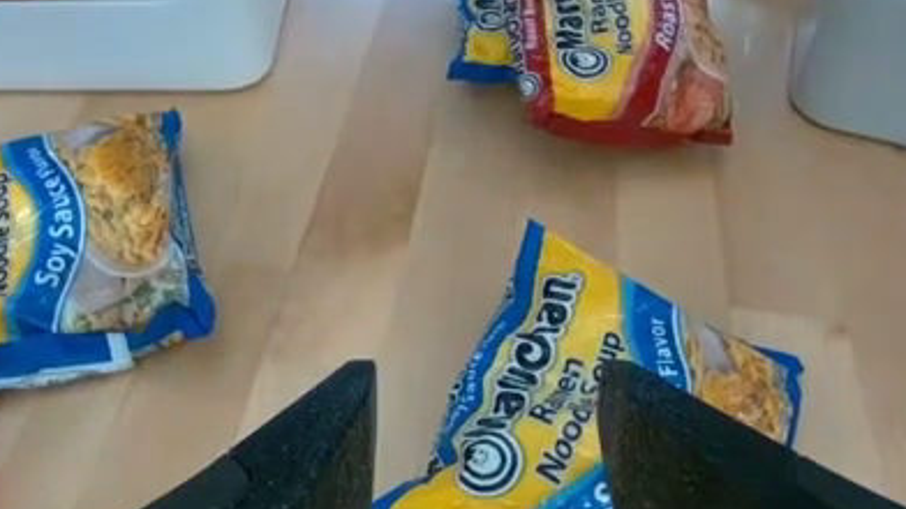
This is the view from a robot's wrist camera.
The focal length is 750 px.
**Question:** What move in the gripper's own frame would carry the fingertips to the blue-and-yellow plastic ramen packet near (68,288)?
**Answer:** left: 5.8 in, down: 2.2 in, forward: 6.8 in

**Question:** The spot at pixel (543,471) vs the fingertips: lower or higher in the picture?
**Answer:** lower

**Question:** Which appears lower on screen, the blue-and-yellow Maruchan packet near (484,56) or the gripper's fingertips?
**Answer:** the gripper's fingertips

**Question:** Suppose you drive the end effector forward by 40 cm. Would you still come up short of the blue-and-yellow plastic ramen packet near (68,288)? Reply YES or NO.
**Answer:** NO

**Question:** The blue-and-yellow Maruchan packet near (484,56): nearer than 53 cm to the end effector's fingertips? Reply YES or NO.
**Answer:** YES

